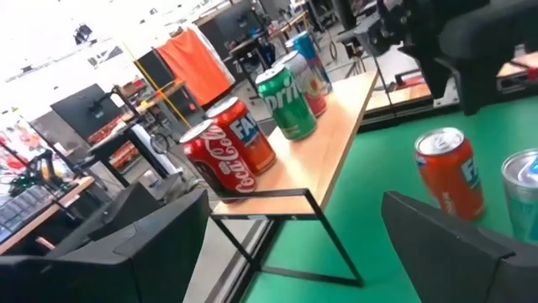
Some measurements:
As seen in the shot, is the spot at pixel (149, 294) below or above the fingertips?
below

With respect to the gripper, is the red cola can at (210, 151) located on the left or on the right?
left

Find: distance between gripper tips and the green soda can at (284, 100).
34.5 cm

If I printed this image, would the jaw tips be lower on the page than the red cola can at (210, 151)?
yes

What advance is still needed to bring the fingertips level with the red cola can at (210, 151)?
25.0 cm

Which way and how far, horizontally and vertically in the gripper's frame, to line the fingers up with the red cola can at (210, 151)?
left 9.3 cm, then down 6.6 cm

